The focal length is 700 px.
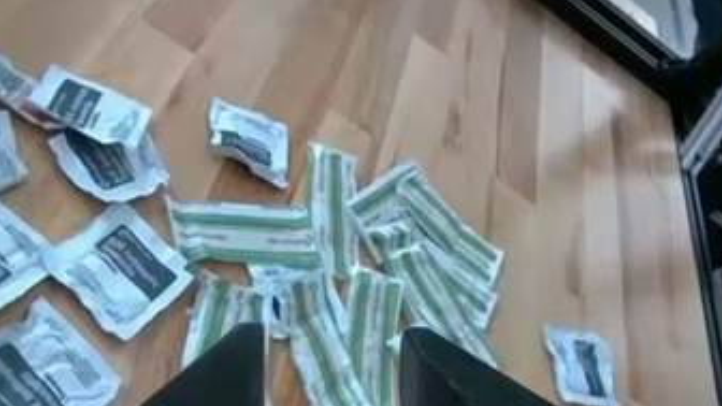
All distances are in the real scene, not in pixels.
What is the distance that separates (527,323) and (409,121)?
159mm

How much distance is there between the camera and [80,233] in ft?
0.98

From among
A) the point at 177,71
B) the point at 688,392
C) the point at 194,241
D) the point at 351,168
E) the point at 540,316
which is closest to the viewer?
the point at 194,241

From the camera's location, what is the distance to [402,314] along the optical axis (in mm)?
392

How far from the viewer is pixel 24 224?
286mm

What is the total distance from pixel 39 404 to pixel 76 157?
0.12 m

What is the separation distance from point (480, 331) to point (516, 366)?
31 millimetres

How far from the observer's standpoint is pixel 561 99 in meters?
0.66

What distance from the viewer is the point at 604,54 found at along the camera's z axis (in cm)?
77.9

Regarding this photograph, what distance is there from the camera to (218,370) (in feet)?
0.28

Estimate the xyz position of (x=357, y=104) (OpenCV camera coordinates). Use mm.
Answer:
(-4, -66, 478)

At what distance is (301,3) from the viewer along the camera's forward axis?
19.90 inches

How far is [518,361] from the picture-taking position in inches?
16.84

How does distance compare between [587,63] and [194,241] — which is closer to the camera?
[194,241]

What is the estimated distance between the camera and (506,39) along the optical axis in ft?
2.17

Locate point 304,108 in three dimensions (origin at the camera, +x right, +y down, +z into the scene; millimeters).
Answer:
(-37, -59, 441)

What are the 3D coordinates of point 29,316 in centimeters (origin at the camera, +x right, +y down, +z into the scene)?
(-13.4, 4.6, 26.4)

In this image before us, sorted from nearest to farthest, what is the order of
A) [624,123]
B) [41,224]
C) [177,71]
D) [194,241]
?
[41,224] → [194,241] → [177,71] → [624,123]

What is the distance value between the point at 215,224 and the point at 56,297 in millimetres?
94

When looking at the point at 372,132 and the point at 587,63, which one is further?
the point at 587,63

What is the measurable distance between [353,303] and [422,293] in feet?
0.17

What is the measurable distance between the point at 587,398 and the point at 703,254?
27.8 centimetres

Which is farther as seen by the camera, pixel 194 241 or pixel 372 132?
pixel 372 132
